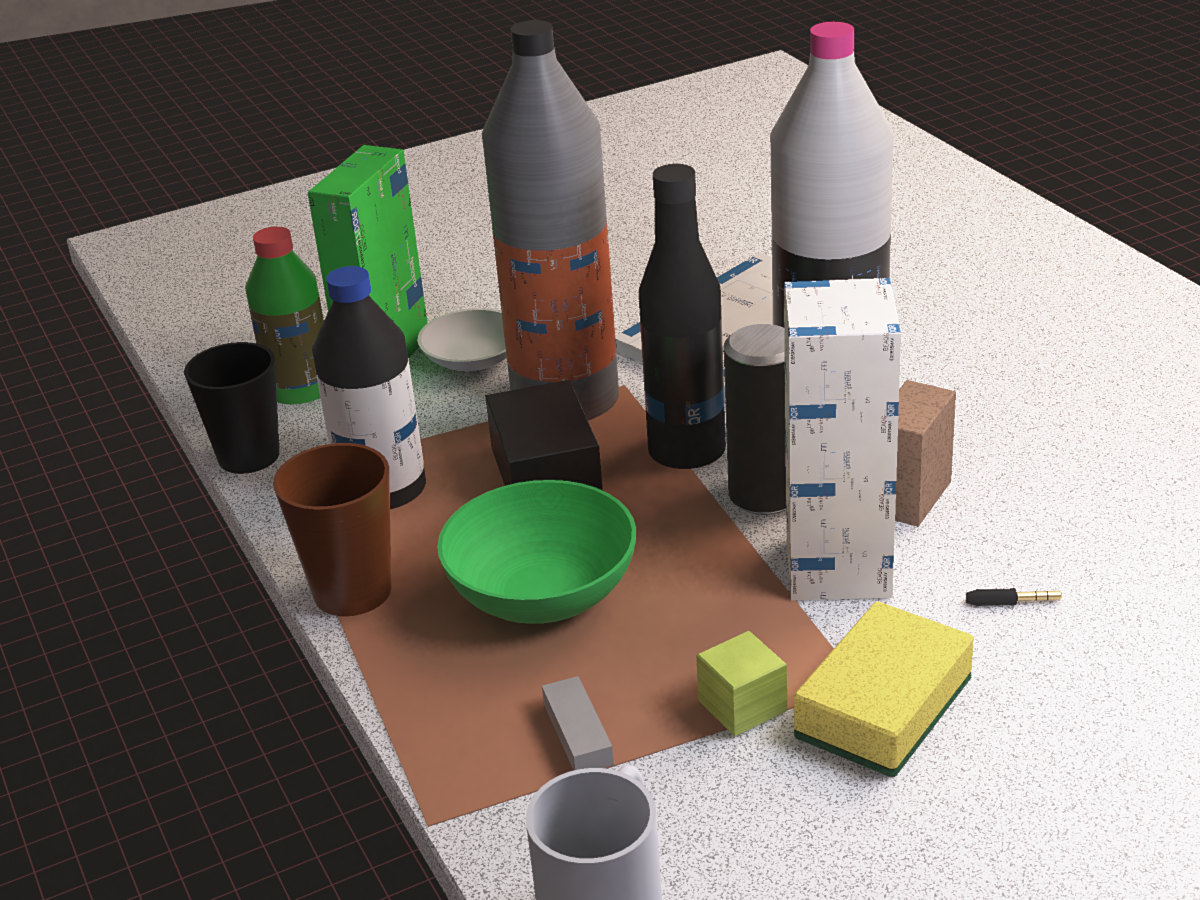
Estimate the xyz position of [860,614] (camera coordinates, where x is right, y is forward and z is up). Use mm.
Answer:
(175, 1190, -110)

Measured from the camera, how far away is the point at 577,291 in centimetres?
134.5

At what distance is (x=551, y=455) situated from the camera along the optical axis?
1.285 meters

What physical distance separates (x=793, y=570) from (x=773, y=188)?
0.288 m

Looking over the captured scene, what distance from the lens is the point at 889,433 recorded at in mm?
1126

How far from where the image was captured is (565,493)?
125.9cm

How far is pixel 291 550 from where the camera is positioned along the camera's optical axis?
50.92 inches

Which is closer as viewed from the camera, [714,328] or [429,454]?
[714,328]

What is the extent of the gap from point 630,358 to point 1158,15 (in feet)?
9.122

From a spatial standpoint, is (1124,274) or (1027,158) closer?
(1124,274)

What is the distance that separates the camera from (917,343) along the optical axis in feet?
4.842

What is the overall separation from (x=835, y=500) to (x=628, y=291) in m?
0.478

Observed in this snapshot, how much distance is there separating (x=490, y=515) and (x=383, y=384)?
12.2 centimetres

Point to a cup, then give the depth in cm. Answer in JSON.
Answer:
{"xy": [239, 407], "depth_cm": 133.9}

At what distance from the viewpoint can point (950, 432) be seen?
1.277m

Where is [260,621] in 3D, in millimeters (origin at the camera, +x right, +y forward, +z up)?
(-441, 2308, -223)

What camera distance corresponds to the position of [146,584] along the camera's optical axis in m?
2.391

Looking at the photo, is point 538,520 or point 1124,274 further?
point 1124,274
